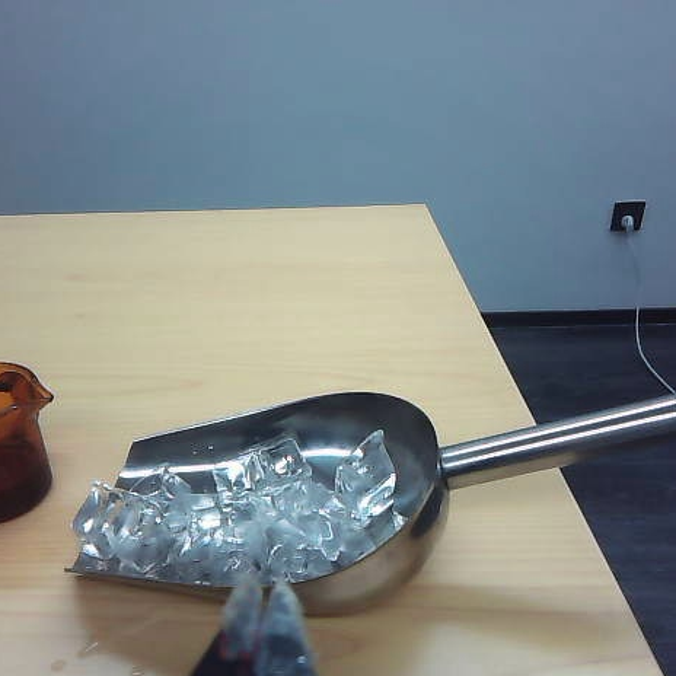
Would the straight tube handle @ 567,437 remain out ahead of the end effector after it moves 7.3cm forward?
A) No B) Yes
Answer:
B
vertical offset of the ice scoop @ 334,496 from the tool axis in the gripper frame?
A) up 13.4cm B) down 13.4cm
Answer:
B
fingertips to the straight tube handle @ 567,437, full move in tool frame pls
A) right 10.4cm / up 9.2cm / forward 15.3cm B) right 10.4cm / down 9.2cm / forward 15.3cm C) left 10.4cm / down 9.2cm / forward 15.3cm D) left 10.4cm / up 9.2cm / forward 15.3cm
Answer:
B
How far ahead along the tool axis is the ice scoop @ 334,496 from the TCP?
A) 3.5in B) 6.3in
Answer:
B
